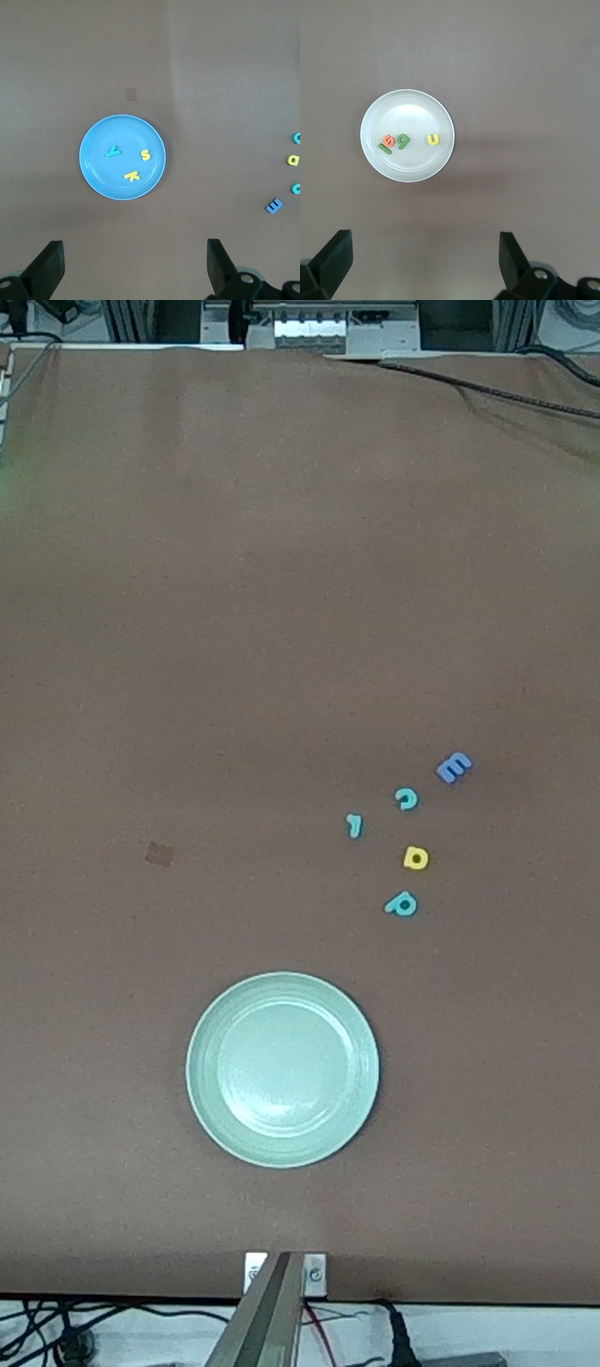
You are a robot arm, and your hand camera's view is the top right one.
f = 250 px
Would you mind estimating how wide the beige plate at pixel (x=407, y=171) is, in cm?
19.9 cm.
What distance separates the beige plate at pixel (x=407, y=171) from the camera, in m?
0.552 m.
